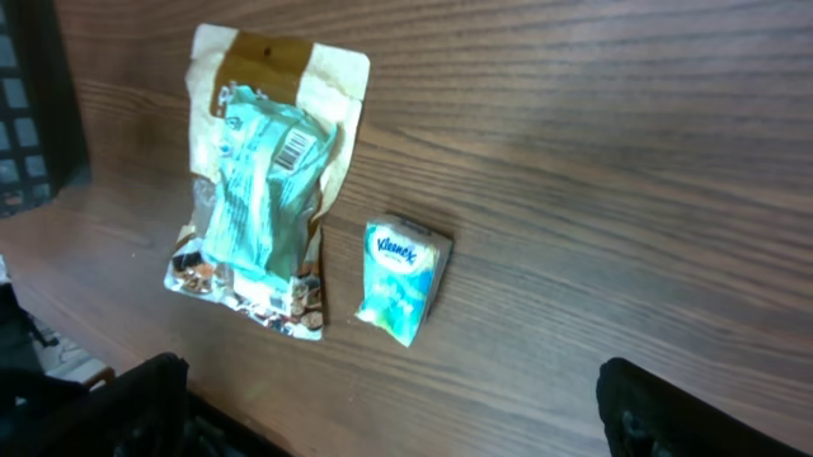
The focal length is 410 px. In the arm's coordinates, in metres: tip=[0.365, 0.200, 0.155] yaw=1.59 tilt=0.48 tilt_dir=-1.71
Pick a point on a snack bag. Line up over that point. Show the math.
Snack bag: pixel (275, 88)
Spot straight below the gripper: (538, 198)
Error right in the image ~ -0.176 m
Error up in the image ~ 0.056 m
Image right, in the arm's axes = (cos(yaw), sin(yaw)) = (cos(1.59), sin(1.59)) = (-0.019, 1.000)
Image up, in the arm's axes = (-sin(yaw), cos(yaw)) = (-1.000, -0.019)
Move = error right * image right + error up * image up = -0.176 * (-0.019, 1.000) + 0.056 * (-1.000, -0.019) = (-0.053, -0.177) m
Target = tip + move = (0.365, 0.200) + (-0.053, -0.177) = (0.312, 0.023) m
Distance to move = sqrt((-0.053)**2 + (-0.177)**2) = 0.185 m
Already lined up (within 0.02 m)? 0.185 >= 0.02, so no
